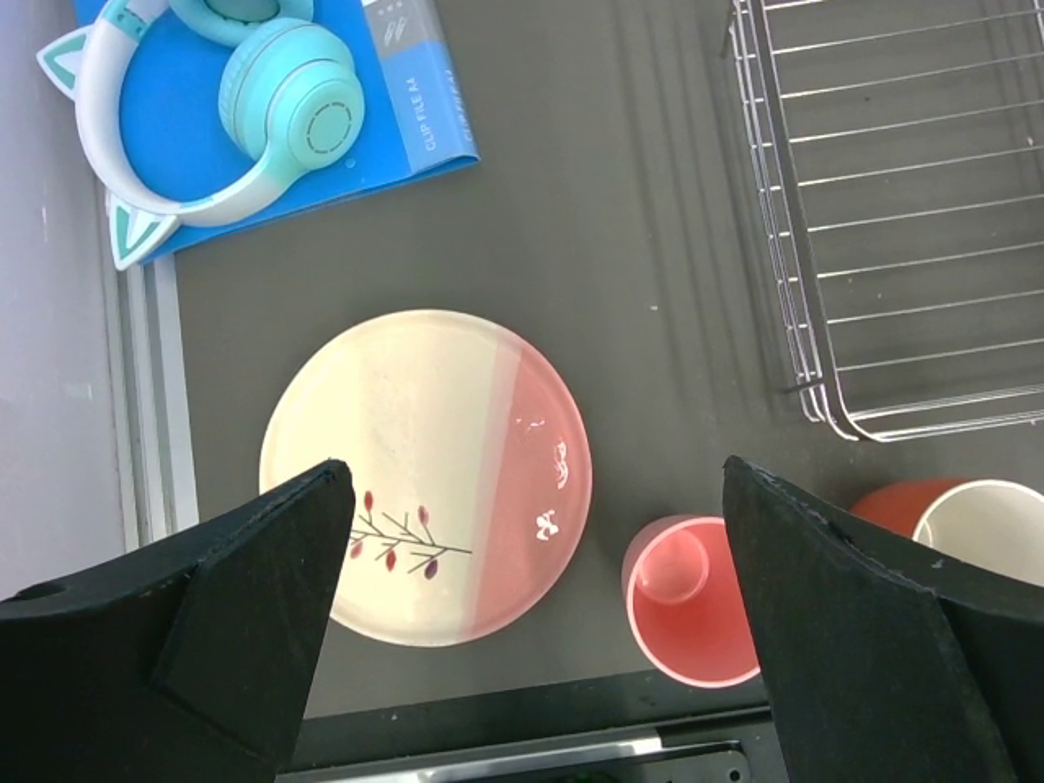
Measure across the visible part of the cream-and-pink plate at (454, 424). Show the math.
Actual size ≈ 20.8 cm
Opposite edges: (353, 329), (514, 618)
Apparent size = √((514 − 353)² + (618 − 329)²) = 331 px
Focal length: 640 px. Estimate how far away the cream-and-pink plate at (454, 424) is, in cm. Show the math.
Distance from the camera = focal length × actual size / apparent size = 640 × 20.8 / 331 = 40.2 cm
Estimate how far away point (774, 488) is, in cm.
11.9
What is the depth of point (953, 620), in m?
0.065
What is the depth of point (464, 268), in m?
0.423
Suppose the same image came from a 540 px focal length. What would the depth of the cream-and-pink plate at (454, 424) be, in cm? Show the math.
Distance from the camera = focal length × actual size / apparent size = 540 × 20.8 / 331 = 33.9 cm
